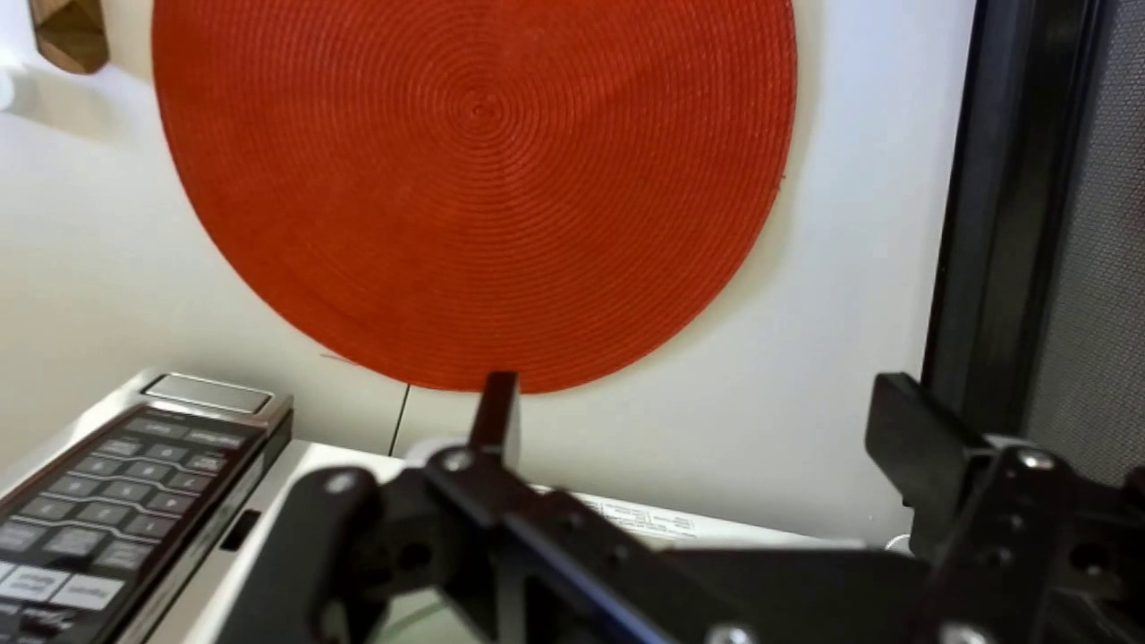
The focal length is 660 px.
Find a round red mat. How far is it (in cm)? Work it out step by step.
Pixel: (483, 179)
Endpoints: (188, 197), (776, 197)
Size in the image = 776 − 188 = 588 px
Physical size ≈ 36.2 cm
Distance = focal length × physical size ÷ size in the image = 660 × 36.2 ÷ 588 = 40.6 cm
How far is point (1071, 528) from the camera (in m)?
0.093
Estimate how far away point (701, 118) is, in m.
0.397
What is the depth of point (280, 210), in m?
0.404
